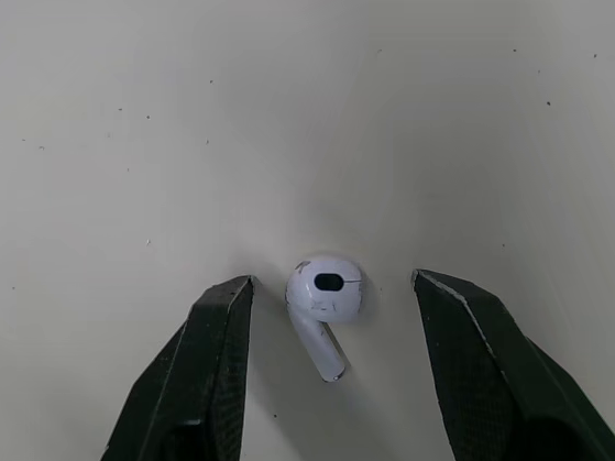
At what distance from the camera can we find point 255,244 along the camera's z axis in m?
0.10

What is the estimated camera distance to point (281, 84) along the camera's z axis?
100mm

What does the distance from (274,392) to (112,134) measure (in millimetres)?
74

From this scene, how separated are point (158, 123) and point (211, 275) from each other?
3.8 cm

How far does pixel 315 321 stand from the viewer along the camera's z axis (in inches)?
3.90

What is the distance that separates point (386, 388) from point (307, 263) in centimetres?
3.7

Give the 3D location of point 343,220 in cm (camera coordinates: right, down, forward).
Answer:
(0.8, -0.2, 10.3)

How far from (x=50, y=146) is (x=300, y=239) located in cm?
6.5

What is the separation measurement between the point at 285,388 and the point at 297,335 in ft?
0.05

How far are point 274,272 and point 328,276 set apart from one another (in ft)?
0.05

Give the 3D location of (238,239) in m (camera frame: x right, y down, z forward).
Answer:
(-0.017, 0.002, 0.104)

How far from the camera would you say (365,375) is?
106mm

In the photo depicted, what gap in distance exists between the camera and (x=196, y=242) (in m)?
0.10

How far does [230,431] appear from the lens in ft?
0.23

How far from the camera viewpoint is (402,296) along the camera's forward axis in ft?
0.34

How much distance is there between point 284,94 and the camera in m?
0.10

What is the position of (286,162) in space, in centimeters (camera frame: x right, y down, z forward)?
(-0.5, -1.6, 10.2)

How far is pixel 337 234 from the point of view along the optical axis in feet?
0.34
